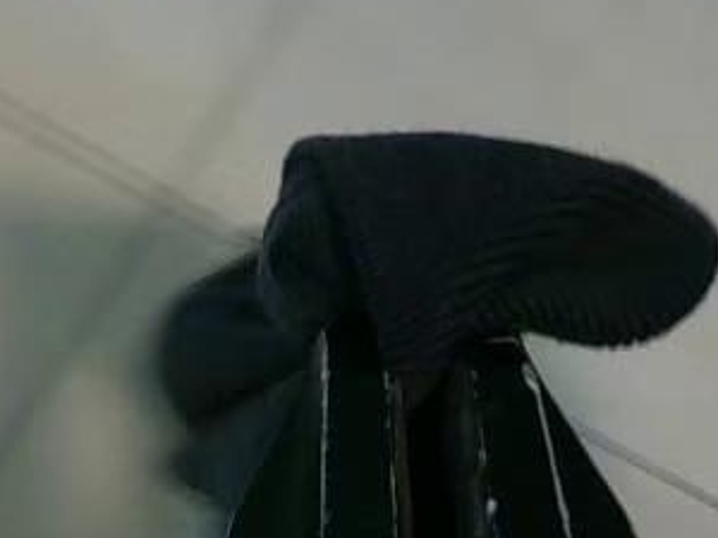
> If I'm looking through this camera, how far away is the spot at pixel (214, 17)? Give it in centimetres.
86.3 cm
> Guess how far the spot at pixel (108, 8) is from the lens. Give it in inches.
33.6 in
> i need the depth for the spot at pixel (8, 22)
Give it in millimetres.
838 mm
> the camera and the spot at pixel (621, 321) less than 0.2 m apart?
yes
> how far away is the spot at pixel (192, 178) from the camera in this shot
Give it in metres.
0.824 m
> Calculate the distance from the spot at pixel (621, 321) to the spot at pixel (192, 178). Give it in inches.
29.6 in
